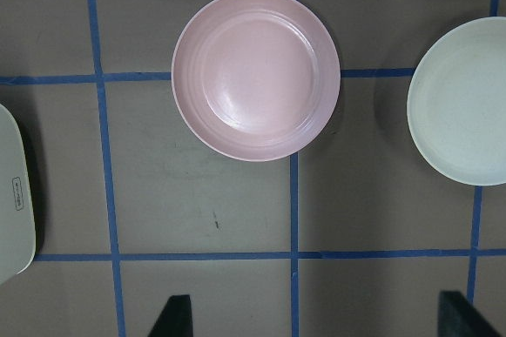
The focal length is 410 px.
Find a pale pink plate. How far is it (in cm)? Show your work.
Pixel: (254, 75)
Opposite edges: (172, 75), (340, 75)
Size in the image = 340 − 172 = 168 px
Real size ≈ 20.4 cm
Distance from the camera = focal length × real size / size in the image = 410 × 20.4 / 168 = 49.8 cm
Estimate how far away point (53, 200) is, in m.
0.544
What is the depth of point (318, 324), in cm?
57.8
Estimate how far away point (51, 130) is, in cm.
52.3
